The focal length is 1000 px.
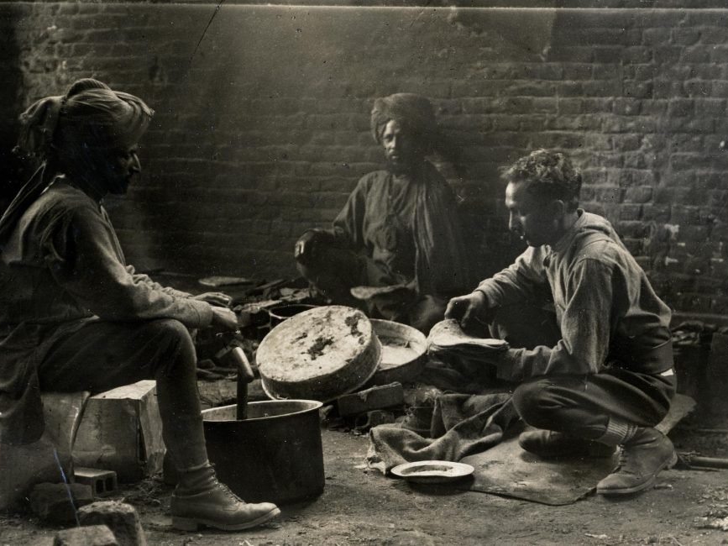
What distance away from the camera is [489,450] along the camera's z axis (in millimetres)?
5258

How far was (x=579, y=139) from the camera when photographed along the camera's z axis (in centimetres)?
737

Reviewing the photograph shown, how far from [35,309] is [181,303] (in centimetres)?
62

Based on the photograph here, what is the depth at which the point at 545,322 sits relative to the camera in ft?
17.4

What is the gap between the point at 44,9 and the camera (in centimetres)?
907

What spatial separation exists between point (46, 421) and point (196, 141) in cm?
476

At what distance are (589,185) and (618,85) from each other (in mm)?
747

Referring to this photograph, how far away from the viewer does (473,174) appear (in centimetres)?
783

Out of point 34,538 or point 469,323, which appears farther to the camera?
point 469,323

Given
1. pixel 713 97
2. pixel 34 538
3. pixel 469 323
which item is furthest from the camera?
pixel 713 97

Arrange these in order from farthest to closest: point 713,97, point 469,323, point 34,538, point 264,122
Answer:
point 264,122 → point 713,97 → point 469,323 → point 34,538

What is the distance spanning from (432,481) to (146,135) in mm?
5273

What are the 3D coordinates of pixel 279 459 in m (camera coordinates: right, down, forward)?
(-0.38, 0.83, 4.46)

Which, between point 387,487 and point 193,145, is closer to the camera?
point 387,487

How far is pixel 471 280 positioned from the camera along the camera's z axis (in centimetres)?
769

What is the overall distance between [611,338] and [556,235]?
21.5 inches

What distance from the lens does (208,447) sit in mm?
4465

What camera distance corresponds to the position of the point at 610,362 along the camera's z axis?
4780 millimetres

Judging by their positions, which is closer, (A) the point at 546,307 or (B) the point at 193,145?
(A) the point at 546,307

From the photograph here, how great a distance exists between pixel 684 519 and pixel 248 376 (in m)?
2.01

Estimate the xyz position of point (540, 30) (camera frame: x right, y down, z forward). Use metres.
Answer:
(1.30, -1.79, 7.35)

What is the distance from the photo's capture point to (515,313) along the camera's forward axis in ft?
17.4

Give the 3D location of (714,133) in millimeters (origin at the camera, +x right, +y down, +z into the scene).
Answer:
(2422, -959, 6881)
